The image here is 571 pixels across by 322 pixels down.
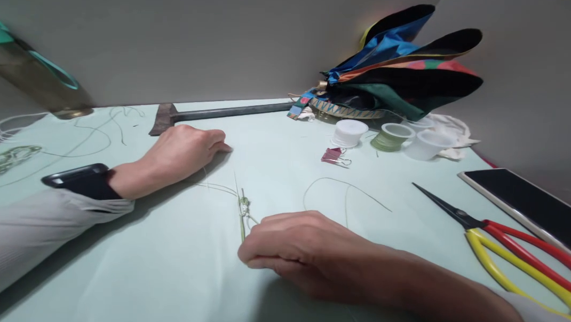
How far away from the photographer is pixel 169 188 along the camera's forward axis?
0.208 m

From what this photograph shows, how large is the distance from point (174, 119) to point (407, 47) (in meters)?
0.443

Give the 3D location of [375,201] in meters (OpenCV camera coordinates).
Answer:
(0.110, 0.066, 0.214)

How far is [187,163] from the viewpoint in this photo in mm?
186

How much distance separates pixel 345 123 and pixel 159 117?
1.106 feet

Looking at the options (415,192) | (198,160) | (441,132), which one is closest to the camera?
(198,160)

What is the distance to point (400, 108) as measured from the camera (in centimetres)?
28.4

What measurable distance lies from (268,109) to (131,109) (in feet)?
1.014

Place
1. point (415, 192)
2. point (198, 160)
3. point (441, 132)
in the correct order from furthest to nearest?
point (441, 132)
point (415, 192)
point (198, 160)

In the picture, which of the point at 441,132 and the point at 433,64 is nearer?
the point at 433,64

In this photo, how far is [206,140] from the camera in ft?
0.646

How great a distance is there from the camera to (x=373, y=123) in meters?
0.345

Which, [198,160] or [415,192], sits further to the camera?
[415,192]

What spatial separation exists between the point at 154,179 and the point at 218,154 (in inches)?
4.18

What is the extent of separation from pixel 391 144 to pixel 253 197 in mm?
245

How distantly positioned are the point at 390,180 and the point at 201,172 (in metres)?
0.265

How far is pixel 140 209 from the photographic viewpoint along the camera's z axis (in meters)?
0.185

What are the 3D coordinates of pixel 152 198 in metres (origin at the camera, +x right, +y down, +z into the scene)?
(-0.165, 0.061, 0.196)

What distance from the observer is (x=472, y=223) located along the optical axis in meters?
0.205

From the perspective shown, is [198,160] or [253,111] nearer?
[198,160]

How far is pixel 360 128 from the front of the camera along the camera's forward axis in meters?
0.273

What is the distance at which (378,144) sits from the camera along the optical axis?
0.957ft

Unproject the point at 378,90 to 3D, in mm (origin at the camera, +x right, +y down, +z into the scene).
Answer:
(140, -142, 269)
